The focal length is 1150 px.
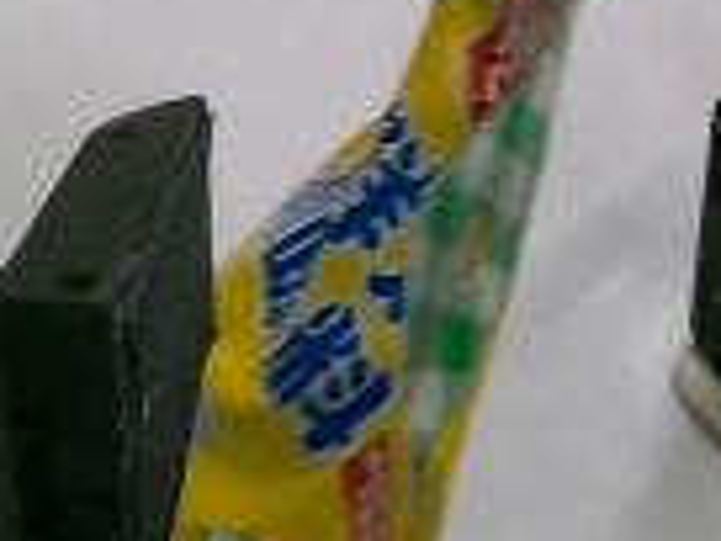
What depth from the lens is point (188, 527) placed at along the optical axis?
20.2 cm

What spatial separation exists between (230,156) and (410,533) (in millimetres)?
199

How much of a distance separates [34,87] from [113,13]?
4.5 cm

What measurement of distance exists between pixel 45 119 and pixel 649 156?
23.1cm

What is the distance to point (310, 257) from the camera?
0.197m

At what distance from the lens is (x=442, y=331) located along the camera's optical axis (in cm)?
18.7

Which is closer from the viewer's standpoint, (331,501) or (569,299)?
(331,501)

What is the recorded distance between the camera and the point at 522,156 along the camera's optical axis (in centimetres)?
18.5

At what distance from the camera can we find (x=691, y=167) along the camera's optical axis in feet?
1.485

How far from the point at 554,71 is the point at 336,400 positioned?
6.4cm

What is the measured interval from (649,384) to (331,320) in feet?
0.722

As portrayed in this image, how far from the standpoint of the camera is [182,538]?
0.202 metres

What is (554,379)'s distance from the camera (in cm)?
36.8

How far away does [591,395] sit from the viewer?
0.371m

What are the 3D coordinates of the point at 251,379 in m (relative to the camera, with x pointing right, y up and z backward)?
(-0.019, -0.018, -0.200)

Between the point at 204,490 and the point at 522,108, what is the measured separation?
8.5 centimetres

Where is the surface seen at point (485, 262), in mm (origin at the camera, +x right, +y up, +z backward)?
(20, 2, -188)

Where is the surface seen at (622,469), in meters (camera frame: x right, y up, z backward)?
(0.080, -0.060, -0.360)

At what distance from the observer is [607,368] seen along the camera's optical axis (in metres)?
0.380

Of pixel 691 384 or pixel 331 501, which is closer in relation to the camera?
pixel 331 501
